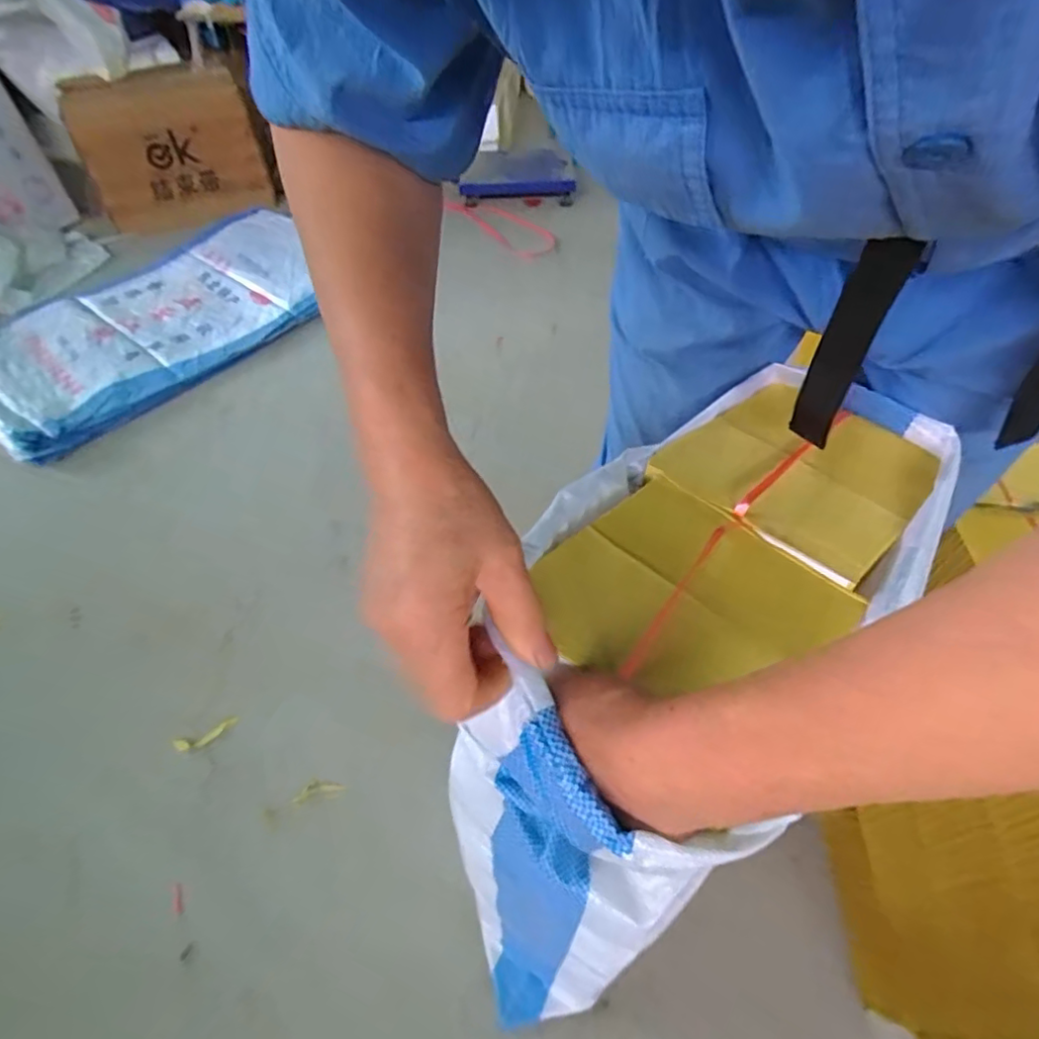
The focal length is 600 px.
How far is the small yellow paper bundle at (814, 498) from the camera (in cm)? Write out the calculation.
Edges: (675, 438), (881, 560)
Physical size: about 18.8 cm
Apparent size = sqrt((881 - 675)^2 + (560 - 438)^2) = 239 px
Distance from the camera = focal length * physical size / apparent size = 600 * 18.8 / 239 = 47.2 cm
